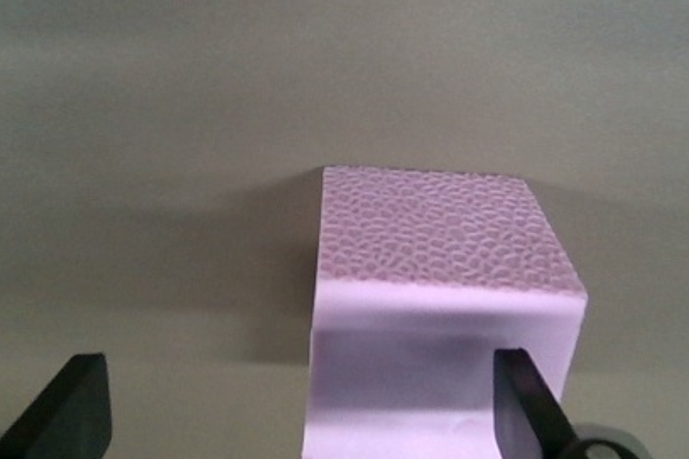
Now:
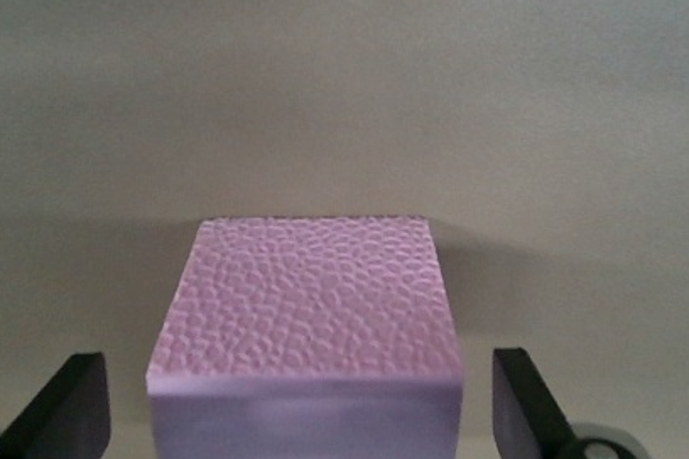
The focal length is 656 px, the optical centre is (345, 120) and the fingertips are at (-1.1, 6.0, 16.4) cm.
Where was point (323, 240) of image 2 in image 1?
[438, 189]
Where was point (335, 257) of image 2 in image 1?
[452, 202]
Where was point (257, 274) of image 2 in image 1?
[388, 211]
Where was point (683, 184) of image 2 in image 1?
out of view
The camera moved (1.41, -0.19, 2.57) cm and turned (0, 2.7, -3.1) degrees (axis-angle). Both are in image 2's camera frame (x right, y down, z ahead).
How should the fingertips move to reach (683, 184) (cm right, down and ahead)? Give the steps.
Match in image 1: out of view, so can't triangulate
Depth: about 17.0 cm
Right of the camera = (x - centre x) * depth / focal length = (683 - 345) * 17.0 / 656 = 8.8 cm
Down from the camera = (y - centre y) * depth / focal length = (184 - 120) * 17.0 / 656 = 1.7 cm
From the fingertips = (right, down, depth) - fingertips = (8.8, 1.7, 17.0) - (-1.1, 6.0, 16.4) = (9.9, -4.3, 0.6) cm
Is that point where the fingertips would close? no
